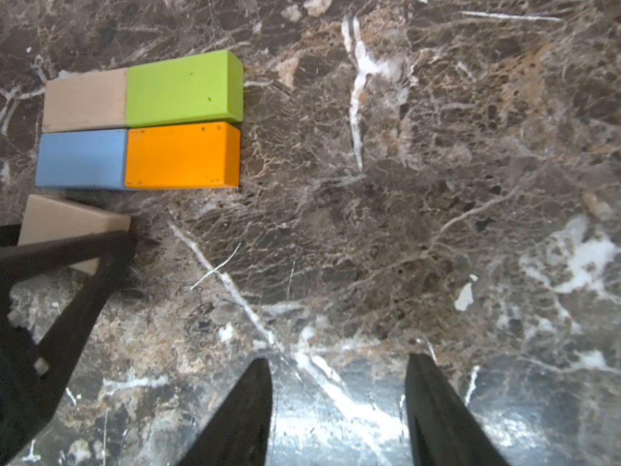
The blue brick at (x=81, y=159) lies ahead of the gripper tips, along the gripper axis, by 0.097 m.
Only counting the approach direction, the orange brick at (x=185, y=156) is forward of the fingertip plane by 0.083 m.
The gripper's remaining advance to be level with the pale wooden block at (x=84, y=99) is 0.114 m.
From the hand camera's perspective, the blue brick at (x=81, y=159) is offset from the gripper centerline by 0.026 m up.
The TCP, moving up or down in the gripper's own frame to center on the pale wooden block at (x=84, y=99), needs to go 0.052 m up.
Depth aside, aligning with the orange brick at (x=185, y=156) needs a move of 0.077 m left and 0.032 m up.
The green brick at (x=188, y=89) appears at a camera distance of 0.158 m.
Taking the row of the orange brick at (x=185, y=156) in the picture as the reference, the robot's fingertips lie below it.
